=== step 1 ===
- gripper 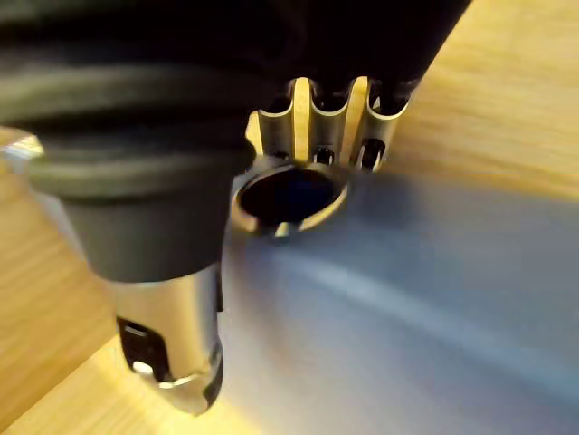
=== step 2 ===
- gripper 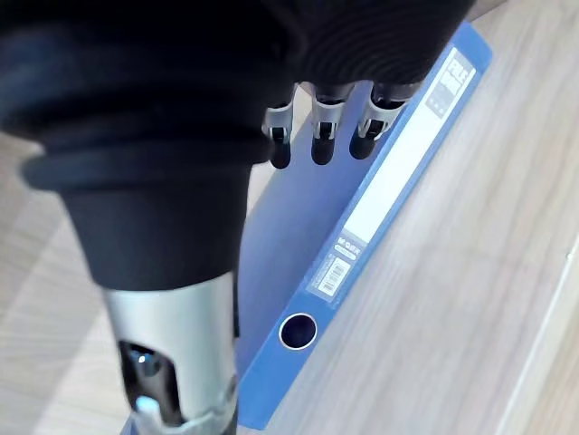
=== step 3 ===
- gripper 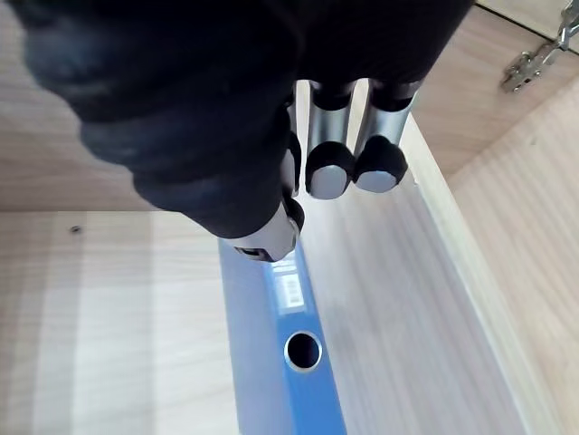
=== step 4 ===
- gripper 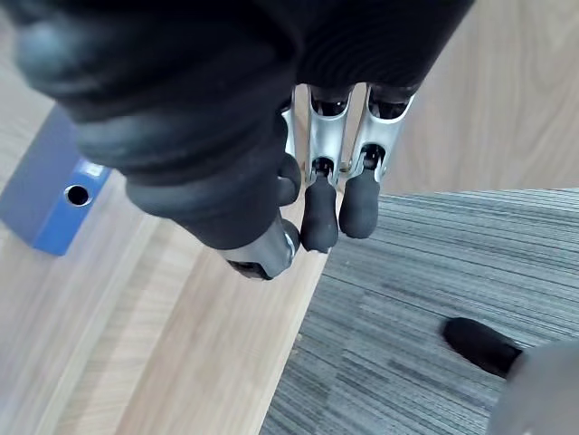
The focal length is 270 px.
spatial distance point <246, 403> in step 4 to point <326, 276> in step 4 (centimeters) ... 33
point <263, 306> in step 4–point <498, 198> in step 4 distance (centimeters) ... 56
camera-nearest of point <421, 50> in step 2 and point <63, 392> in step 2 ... point <421, 50> in step 2
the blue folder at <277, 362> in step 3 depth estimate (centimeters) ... 18
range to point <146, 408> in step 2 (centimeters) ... 7
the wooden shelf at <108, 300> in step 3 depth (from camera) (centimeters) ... 38
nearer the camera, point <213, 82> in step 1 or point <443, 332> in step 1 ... point <213, 82> in step 1
